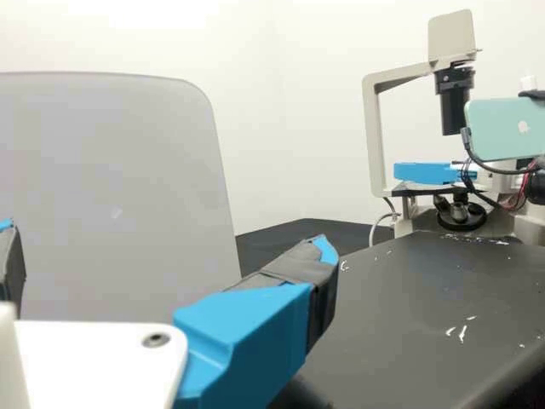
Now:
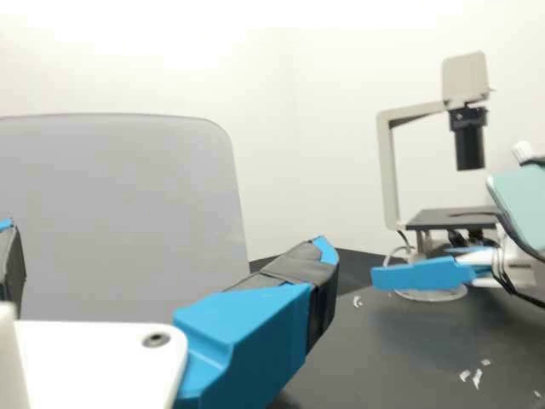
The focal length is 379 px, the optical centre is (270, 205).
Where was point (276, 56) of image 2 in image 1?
[258, 21]
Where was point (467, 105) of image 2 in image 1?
[454, 66]
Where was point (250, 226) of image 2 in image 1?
[238, 198]
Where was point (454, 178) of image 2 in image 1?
[440, 142]
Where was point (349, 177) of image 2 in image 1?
[336, 146]
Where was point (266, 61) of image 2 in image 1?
[248, 26]
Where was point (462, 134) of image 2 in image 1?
[449, 96]
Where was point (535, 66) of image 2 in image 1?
[521, 26]
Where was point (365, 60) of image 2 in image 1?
[350, 23]
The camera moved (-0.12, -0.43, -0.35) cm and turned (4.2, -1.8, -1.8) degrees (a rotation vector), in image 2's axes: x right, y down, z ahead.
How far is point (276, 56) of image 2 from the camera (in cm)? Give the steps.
In image 1: (258, 21)
Lens distortion: small
With the camera's turn undone = (258, 21) rotated by (-4.2, 1.8, 1.8) degrees = (275, 54)
Shift in y = 54 - 56 = -2 px, too small to triangulate
Estimated depth ≈ 121.6 cm
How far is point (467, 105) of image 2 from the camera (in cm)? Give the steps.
In image 1: (454, 66)
Lens distortion: small
With the camera's turn undone = (454, 66) rotated by (-4.2, 1.8, 1.8) degrees = (468, 101)
Shift in y = 101 - 105 = -4 px, too small to triangulate
Estimated depth ≈ 52.1 cm
